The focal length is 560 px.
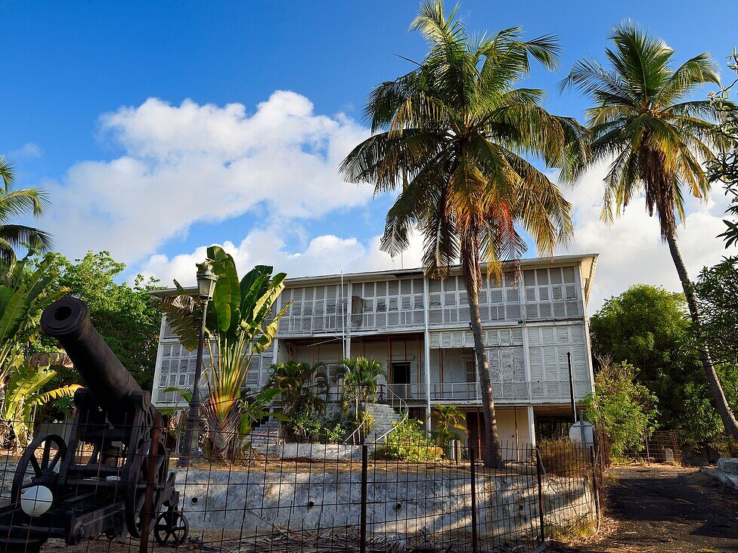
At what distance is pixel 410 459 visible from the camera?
13051 millimetres

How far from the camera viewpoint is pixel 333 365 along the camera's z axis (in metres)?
25.3

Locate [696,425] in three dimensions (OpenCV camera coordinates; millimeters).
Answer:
(14306, 6519, 24526)

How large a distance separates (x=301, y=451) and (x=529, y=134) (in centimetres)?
966

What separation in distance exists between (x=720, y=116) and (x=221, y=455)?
16.2 m

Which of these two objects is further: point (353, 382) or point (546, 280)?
point (546, 280)

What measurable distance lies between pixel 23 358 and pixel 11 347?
2.98 feet

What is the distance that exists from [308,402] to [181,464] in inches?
370

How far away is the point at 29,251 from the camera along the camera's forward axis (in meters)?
23.0

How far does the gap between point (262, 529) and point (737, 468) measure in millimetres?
11551

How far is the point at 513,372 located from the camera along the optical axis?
21.6 m

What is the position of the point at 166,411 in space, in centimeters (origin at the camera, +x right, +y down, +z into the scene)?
(-599, 400, 1659)

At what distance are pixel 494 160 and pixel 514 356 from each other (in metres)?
11.4

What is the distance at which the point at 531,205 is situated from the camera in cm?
1325

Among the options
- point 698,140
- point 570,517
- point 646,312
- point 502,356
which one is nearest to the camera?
point 570,517

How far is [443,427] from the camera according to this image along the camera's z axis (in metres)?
19.0

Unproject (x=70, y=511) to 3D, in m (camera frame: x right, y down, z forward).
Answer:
(-2.52, 1.99, 4.73)

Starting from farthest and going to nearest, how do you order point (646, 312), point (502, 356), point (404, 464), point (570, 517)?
point (646, 312) > point (502, 356) > point (404, 464) > point (570, 517)

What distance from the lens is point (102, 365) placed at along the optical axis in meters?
5.59

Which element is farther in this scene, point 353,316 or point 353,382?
point 353,316

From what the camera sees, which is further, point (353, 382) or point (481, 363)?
point (353, 382)

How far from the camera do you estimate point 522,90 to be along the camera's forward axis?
14118mm

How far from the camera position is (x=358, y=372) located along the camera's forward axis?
61.7 ft
